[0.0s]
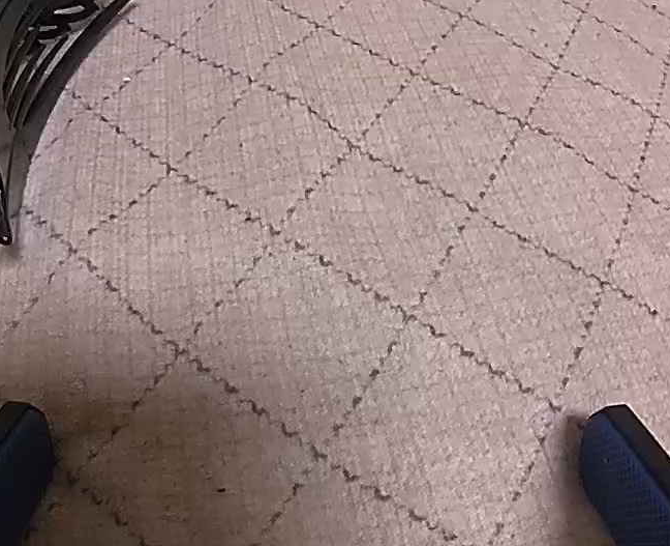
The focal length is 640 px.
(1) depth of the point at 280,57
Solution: Roughly 17.0 cm
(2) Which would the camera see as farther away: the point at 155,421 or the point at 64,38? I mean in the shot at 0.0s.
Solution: The point at 64,38
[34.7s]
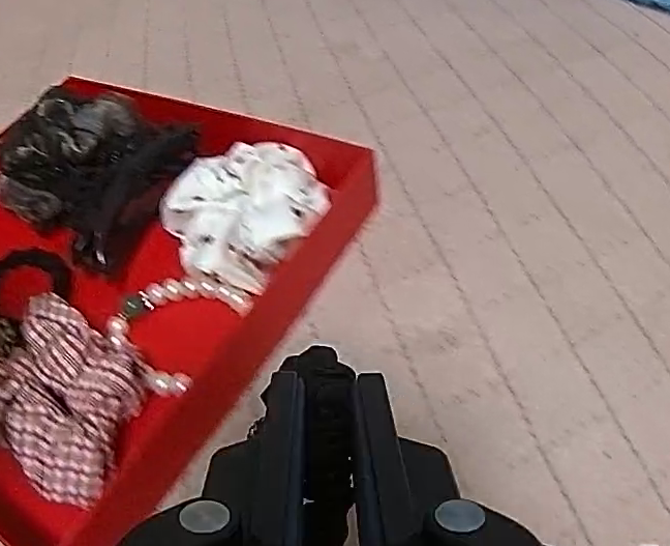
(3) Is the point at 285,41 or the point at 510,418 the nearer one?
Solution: The point at 510,418
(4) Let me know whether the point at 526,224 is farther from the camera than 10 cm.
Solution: Yes
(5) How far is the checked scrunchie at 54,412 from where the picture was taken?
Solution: Roughly 22.9 cm
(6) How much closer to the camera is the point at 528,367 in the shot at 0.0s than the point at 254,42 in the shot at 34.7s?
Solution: 33.2 cm
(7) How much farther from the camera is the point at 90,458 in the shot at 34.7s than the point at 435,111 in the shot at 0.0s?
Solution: 5.7 cm
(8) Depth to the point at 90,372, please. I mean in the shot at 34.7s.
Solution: Roughly 23.9 cm
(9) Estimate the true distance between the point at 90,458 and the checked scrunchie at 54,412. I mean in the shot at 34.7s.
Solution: Roughly 2.6 cm
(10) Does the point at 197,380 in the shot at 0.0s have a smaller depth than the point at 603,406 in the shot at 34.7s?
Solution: Yes
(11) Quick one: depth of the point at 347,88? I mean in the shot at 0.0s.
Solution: Roughly 16.4 cm
